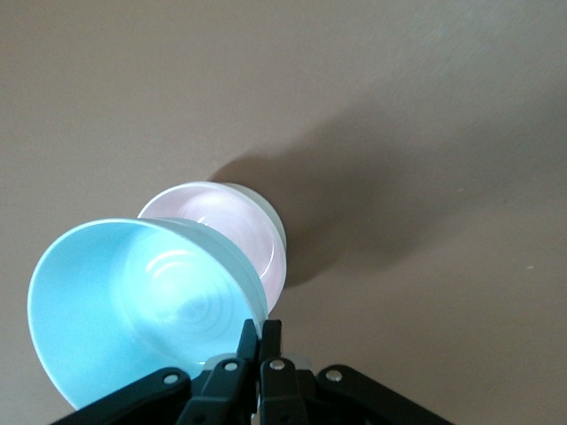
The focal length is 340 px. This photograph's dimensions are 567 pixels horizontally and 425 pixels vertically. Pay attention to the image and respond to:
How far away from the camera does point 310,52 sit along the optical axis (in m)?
0.236

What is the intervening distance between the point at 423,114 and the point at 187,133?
0.583 ft

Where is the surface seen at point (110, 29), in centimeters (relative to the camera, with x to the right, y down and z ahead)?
(-13.7, -14.4, 26.5)

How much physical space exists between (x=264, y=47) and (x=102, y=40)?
13.4 cm

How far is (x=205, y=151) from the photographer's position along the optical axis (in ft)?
0.905

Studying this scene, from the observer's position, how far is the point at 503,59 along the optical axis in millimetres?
209

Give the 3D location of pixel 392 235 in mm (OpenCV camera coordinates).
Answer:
(80, 16, 258)

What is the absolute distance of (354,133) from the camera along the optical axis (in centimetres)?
24.4

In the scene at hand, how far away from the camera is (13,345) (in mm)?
396

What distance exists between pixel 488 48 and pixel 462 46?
15 mm

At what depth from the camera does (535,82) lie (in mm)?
208

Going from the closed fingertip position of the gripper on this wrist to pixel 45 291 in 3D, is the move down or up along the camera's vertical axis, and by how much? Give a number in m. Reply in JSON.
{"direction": "up", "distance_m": 0.021}

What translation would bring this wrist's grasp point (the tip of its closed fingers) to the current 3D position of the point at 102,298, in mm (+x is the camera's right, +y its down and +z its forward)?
(-92, -12, 27)

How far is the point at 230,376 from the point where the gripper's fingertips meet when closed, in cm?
5.3

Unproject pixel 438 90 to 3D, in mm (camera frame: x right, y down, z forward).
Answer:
(100, -81, 223)

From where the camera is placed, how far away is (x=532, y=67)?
0.677 ft

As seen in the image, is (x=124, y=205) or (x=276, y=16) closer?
(x=276, y=16)

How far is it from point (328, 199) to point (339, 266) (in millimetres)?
56

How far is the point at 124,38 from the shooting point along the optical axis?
26.4cm

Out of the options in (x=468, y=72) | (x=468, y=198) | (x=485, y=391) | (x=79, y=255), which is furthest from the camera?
(x=485, y=391)

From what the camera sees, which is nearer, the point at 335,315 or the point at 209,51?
the point at 209,51

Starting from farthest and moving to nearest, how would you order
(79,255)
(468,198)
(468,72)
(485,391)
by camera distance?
(485,391) > (468,198) > (468,72) > (79,255)

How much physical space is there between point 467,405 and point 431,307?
0.095 m

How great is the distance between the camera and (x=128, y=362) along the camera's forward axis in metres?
0.191

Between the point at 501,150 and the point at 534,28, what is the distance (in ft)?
0.234

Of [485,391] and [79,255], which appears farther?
[485,391]

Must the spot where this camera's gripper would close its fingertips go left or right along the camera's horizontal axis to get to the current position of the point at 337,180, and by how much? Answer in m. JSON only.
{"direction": "right", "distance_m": 0.049}
